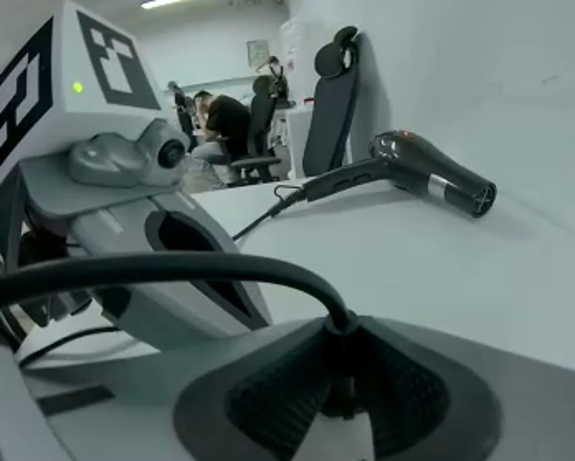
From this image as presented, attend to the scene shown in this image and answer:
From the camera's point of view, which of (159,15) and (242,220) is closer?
(242,220)

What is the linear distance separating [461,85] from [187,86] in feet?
16.48

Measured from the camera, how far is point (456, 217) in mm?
257

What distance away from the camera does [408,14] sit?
0.40m

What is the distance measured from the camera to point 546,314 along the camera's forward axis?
0.395ft

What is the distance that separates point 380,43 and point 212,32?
472.5 centimetres

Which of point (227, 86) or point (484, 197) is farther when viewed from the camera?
point (227, 86)

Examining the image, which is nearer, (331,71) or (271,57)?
(331,71)

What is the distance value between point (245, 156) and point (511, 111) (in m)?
2.18

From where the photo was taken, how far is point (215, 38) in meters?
3.85

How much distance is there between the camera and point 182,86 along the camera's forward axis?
13.644ft

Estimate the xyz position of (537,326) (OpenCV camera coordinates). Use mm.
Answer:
(170, 77, 117)

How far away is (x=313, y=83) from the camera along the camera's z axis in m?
1.17

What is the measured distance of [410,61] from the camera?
1.486 ft

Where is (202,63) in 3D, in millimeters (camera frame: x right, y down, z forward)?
(-1693, -2946, 4014)

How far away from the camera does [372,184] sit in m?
0.39

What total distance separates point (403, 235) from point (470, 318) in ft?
0.40
